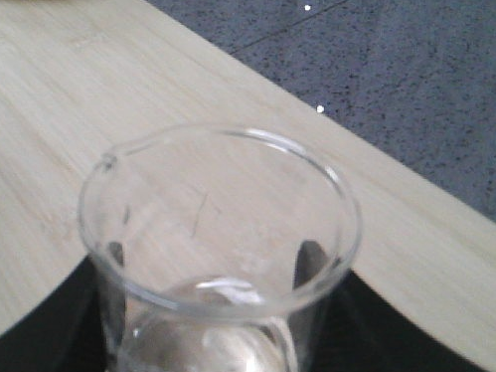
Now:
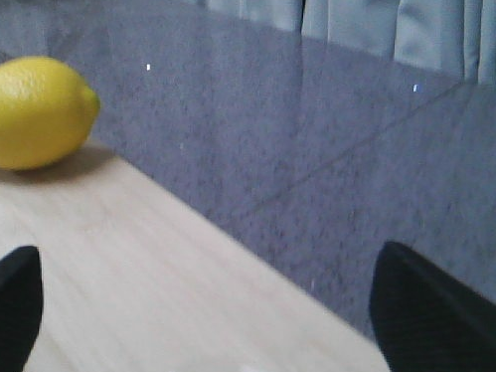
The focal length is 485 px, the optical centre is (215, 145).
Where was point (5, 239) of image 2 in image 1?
out of view
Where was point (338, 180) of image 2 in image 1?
[351, 18]
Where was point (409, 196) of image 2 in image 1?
[426, 36]
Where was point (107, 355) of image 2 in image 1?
[100, 154]
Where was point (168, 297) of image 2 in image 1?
[166, 107]
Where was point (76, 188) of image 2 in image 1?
[60, 3]
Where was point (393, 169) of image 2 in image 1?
[410, 11]
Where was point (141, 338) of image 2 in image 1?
[137, 141]
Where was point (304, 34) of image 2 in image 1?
out of view
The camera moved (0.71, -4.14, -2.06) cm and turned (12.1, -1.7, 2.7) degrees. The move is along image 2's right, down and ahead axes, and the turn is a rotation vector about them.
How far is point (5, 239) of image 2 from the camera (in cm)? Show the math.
In image 1: out of view, so can't triangulate
Estimated depth: about 25.8 cm
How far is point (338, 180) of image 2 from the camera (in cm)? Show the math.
In image 1: (351, 18)
Lens distortion: small
Corrected for the turn = (351, 18) rotated by (-12.1, 1.7, -2.7) degrees = (358, 116)
Parallax in y = 116 - 180 = -64 px
Pixels from centre = 116 - 145 = -29 px
Depth = (focal length * move down - pixels from centre * move ahead) / parallax = (485 * (-4.14) - (-29) * (-2.06)) / (-64) = (-2007.9 - 59.74) / (-64) = -2067.64 / (-64) = 32.3 cm
